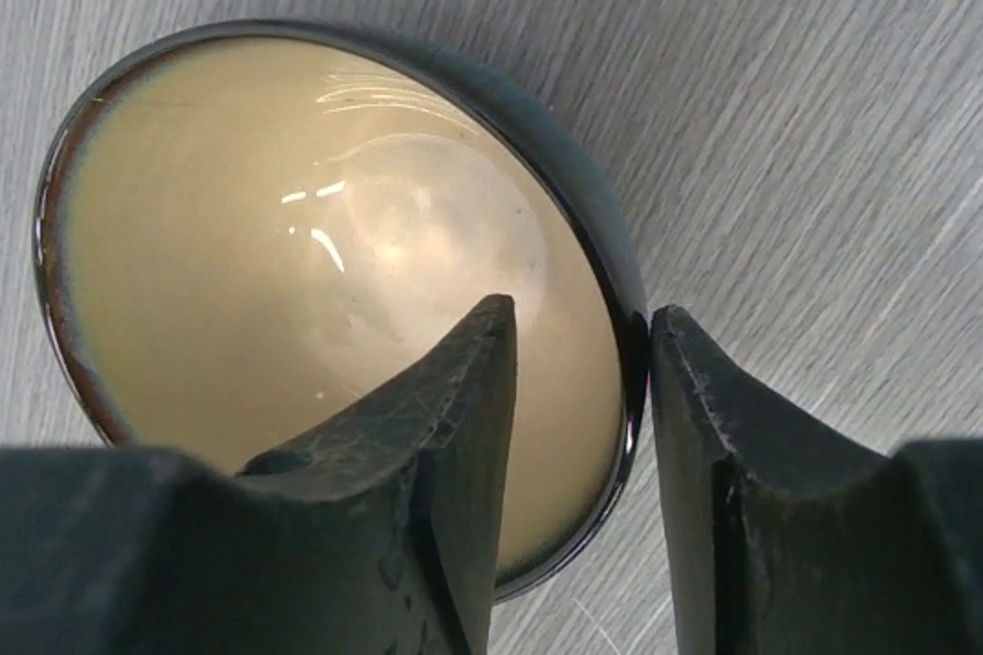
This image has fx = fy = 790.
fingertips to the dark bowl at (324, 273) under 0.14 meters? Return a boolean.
true
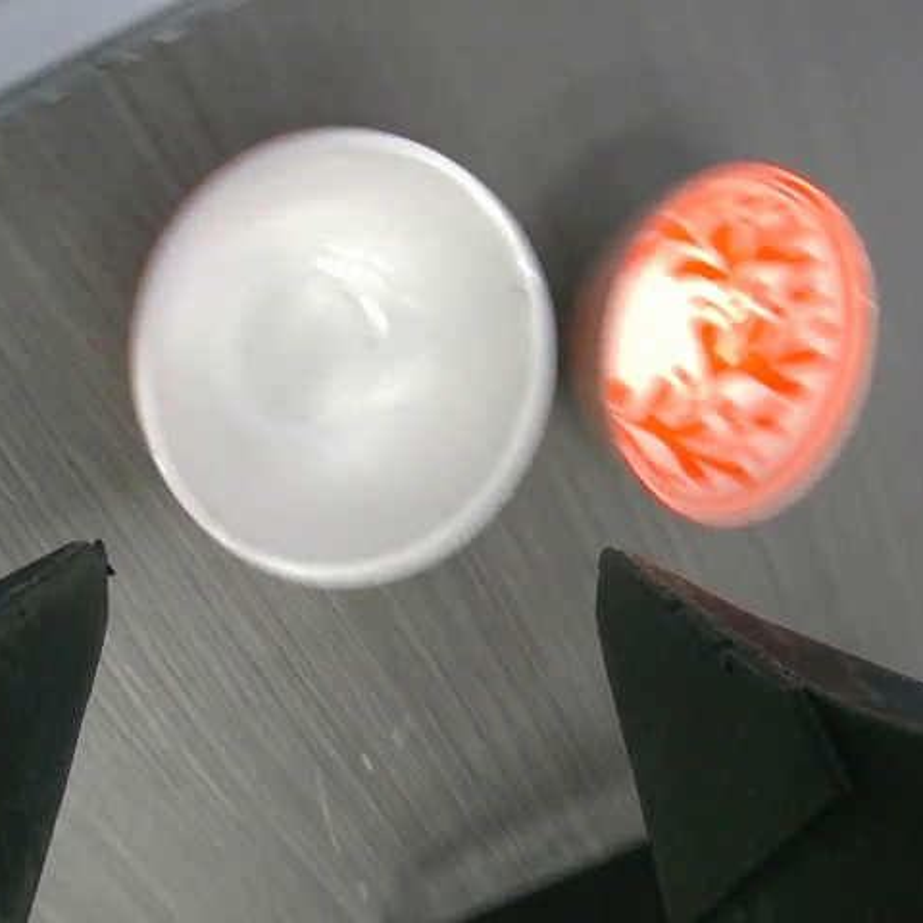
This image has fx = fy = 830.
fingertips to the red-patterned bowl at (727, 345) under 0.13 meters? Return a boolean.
false
